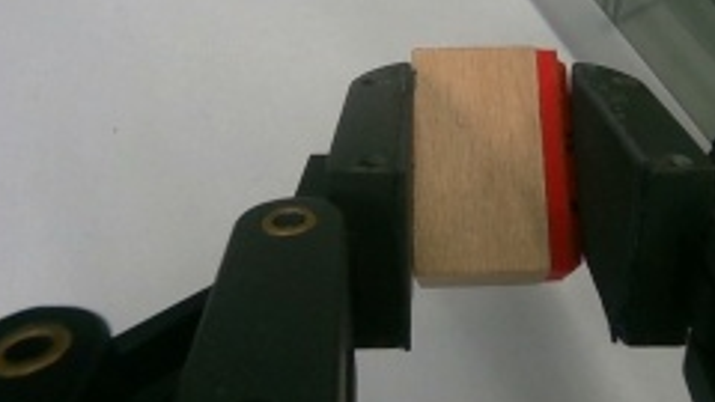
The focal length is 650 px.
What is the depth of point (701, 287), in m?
0.075
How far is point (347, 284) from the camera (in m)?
0.064
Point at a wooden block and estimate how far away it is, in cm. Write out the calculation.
Position in the image: (493, 224)
Edge pixels: (485, 50), (496, 282)
Span in the image = sqrt((496 - 485)**2 + (282 - 50)**2) = 232 px
True span ~ 3.4 cm
Depth = focal length * true span / span in the image = 650 * 3.4 / 232 = 9.5 cm
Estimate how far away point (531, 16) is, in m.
0.169
